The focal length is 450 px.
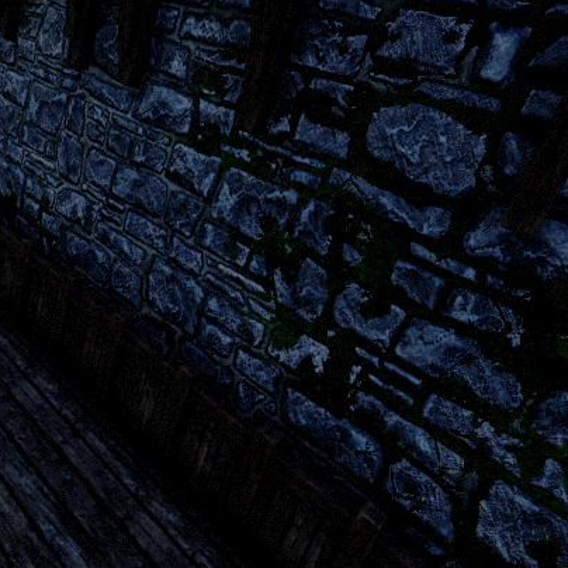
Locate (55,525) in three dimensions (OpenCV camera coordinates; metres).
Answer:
(-1.75, 1.83, 3.49)

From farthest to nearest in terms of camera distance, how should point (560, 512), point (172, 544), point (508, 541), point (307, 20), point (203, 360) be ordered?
1. point (203, 360)
2. point (172, 544)
3. point (307, 20)
4. point (508, 541)
5. point (560, 512)

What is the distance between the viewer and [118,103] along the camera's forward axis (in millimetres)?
4753

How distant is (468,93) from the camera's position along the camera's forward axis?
2.88 meters

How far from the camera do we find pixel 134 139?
15.3 ft

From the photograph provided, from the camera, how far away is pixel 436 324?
3137mm

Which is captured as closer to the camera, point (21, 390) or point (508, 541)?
point (508, 541)

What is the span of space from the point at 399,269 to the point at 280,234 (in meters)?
1.06

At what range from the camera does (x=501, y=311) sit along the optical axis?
291 centimetres

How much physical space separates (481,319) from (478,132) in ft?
3.96

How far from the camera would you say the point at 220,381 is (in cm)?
429

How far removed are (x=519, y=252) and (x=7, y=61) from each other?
6715mm

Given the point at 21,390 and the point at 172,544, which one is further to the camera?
the point at 21,390

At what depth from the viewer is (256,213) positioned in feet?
12.7

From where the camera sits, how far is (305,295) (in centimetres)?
369

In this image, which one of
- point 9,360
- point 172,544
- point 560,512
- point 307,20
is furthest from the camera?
point 9,360

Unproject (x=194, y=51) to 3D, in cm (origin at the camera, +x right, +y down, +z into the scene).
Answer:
(-84, -218, 410)

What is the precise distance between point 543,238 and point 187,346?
3204 mm

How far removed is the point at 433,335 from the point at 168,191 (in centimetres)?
286

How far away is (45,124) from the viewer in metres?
5.55

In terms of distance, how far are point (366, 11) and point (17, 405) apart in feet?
15.3

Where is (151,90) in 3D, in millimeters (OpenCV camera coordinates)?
(-1352, -1972, 4464)

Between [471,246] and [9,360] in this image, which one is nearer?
[471,246]
